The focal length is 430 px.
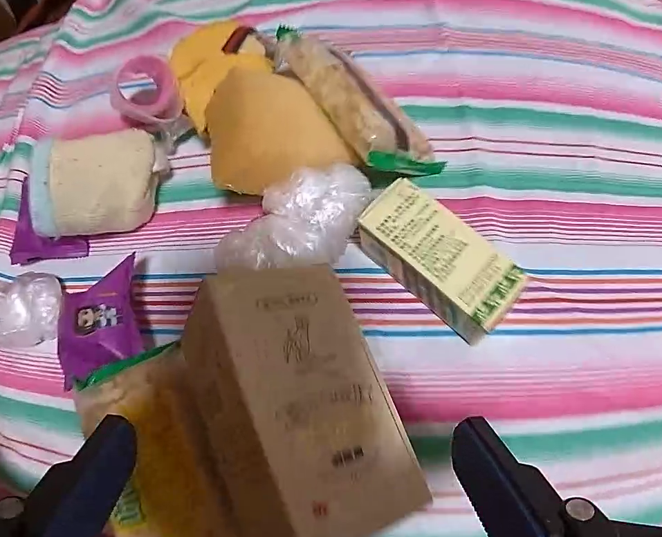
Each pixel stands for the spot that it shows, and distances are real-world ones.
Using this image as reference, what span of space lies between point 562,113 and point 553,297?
12.1cm

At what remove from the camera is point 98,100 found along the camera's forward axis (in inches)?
10.86

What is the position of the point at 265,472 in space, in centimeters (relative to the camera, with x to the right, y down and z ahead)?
(-1.9, 6.1, 11.7)

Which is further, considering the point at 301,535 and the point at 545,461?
the point at 545,461

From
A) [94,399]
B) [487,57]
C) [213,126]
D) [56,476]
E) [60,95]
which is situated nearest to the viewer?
[56,476]

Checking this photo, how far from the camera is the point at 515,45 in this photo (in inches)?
9.70

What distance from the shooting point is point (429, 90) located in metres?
0.240

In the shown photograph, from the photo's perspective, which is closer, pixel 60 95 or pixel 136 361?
pixel 136 361

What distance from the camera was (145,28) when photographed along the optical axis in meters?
0.294

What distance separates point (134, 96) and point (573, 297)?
309mm

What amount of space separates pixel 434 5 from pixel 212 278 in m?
0.262

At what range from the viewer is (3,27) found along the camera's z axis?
3.486ft

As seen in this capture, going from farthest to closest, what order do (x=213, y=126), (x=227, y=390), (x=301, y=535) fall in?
(x=213, y=126) → (x=227, y=390) → (x=301, y=535)

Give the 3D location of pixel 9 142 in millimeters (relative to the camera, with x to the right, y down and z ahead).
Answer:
(-269, -115, 275)

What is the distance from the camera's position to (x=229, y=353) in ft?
0.425

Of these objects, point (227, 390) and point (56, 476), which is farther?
point (227, 390)

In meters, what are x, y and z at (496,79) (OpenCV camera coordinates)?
(0.107, -0.121, 0.238)

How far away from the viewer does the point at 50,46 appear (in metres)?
0.299

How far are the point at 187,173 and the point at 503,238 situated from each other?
0.181m

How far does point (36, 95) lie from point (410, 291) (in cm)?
33.2

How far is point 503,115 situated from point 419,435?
0.185 meters

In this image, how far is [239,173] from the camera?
181 millimetres

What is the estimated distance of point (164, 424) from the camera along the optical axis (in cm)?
15.2
